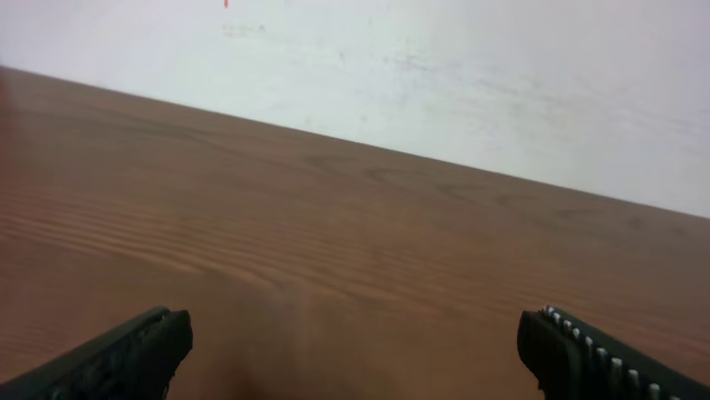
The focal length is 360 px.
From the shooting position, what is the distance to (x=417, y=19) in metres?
0.529

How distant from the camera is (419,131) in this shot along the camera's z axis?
2.019ft

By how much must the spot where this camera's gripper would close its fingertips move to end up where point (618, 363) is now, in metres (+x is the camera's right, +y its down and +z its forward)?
(0.050, -0.003, -0.029)

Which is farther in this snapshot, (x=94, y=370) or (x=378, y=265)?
(x=378, y=265)

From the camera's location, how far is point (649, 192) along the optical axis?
66.6 cm

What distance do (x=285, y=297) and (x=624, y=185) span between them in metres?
0.663

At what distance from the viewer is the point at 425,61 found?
0.559 metres

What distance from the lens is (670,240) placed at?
0.576 m

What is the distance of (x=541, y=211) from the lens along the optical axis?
0.562 m

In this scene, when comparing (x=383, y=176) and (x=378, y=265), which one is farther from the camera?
(x=383, y=176)

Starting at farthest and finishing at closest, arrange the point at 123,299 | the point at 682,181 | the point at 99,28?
1. the point at 682,181
2. the point at 99,28
3. the point at 123,299

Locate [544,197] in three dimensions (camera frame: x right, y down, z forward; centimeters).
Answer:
(31.6, -0.5, 60.9)

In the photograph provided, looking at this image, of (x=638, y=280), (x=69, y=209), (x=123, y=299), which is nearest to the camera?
(x=123, y=299)

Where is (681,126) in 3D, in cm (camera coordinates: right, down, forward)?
(54.4, -12.4, 59.9)

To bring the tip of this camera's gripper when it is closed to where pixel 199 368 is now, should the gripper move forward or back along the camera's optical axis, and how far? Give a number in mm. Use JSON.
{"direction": "forward", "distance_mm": 148}

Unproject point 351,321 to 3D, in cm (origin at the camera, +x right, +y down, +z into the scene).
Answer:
(-0.6, 10.2, 30.4)

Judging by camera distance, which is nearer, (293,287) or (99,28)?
(293,287)

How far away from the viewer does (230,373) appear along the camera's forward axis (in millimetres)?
245

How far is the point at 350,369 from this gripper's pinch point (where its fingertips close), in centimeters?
19.5

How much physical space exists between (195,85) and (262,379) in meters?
0.500

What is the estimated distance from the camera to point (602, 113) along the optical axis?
23.34 inches

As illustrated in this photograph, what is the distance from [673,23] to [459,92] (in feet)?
1.039

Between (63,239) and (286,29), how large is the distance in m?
0.399

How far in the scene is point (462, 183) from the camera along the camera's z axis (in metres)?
0.580

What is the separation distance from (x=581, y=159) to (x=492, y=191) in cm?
19.8

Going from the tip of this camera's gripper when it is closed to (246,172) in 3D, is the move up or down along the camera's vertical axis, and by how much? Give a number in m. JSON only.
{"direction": "up", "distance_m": 0.069}

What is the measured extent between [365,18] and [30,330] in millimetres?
514
